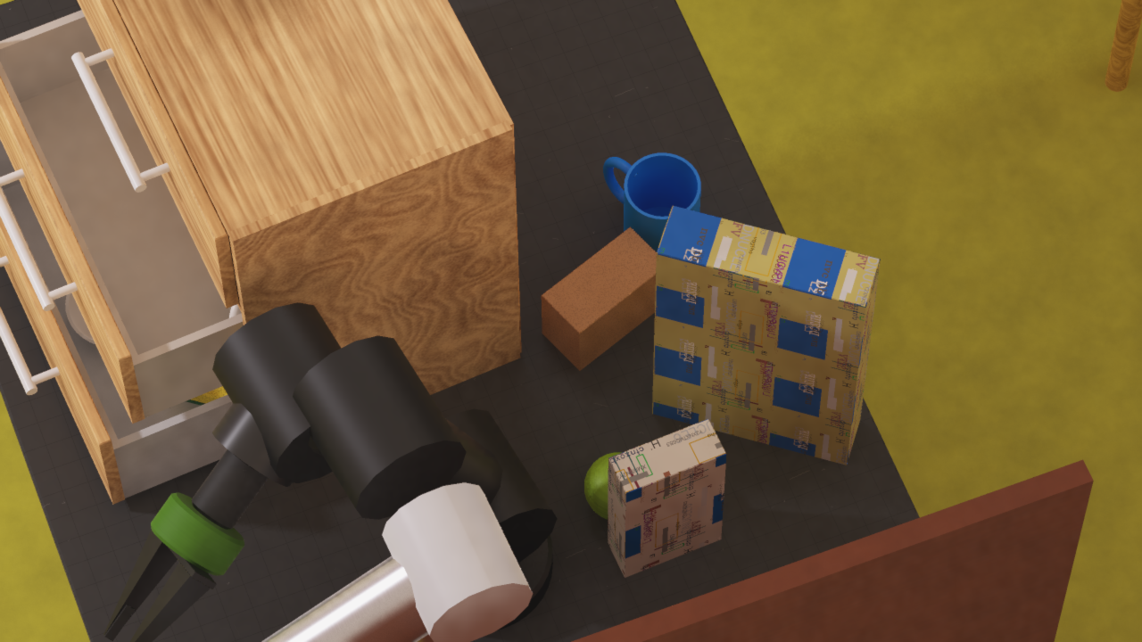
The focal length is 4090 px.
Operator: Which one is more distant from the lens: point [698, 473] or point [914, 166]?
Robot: point [914, 166]
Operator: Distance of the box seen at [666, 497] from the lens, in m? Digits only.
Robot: 3.66
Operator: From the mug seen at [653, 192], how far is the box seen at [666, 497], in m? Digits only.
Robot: 0.39
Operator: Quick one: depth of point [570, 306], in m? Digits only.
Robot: 3.82
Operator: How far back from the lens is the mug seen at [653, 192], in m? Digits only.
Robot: 3.93
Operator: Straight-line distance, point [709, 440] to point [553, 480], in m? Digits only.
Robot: 0.23
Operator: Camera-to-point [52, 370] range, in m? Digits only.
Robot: 3.80
